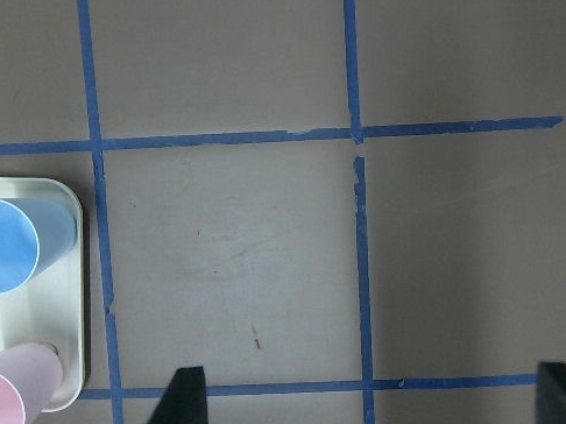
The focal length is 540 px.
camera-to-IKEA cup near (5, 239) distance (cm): 47.9
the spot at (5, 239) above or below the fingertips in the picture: above
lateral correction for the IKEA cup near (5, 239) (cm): left: 29.9
